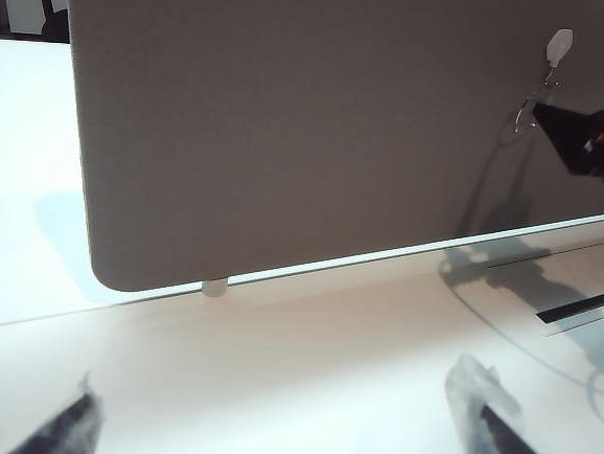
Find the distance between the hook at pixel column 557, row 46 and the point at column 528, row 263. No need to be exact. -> roughly 26 centimeters
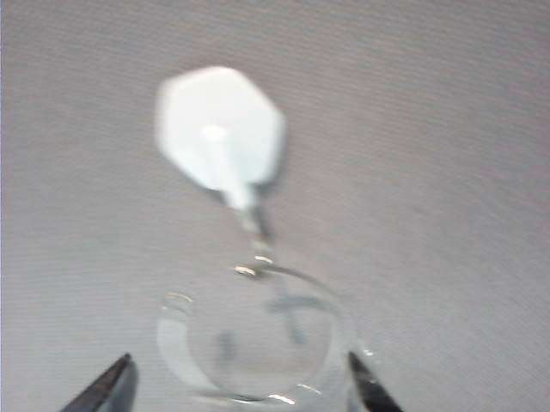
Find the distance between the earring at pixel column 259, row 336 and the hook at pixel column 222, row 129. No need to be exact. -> roughly 7 centimeters
